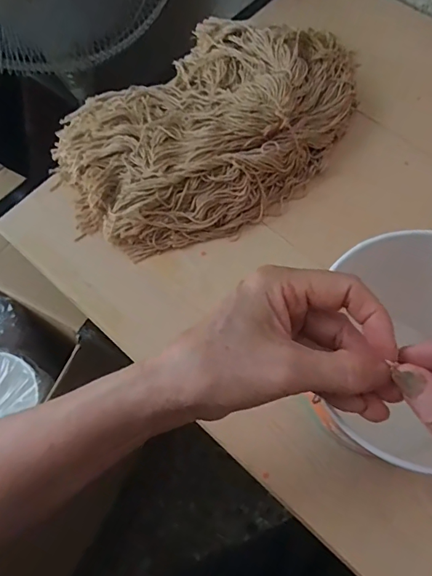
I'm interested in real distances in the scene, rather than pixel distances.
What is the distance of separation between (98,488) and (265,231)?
542 millimetres

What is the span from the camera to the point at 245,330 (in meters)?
0.238

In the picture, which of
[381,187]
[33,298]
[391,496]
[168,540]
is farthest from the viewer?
[168,540]

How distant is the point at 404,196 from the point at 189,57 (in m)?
0.311

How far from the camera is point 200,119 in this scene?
47.1 centimetres

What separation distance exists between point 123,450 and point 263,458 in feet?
0.531

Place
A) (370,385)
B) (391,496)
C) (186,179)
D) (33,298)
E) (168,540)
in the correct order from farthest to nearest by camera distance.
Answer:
(168,540) > (33,298) > (186,179) > (391,496) > (370,385)

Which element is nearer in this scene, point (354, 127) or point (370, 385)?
point (370, 385)

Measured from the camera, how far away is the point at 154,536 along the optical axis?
102.7cm

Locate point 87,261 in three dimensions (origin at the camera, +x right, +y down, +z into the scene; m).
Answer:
(-0.135, -0.027, 0.479)

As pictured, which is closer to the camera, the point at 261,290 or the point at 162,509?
the point at 261,290

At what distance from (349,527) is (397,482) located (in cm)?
5.5

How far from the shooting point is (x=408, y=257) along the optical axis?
1.037 feet

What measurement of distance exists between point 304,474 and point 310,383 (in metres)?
0.206

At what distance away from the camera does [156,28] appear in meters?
0.853

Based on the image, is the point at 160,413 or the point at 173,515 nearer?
the point at 160,413

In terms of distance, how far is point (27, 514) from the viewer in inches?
11.29

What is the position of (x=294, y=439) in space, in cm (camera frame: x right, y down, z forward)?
(7.0, 13.5, 40.6)

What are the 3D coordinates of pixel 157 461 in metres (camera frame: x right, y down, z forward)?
(-0.136, 0.404, 1.065)

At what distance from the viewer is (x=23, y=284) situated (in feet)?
2.674

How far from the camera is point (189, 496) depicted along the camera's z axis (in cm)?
103.9

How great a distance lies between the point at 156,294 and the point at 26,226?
0.531 feet

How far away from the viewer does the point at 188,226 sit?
471 mm
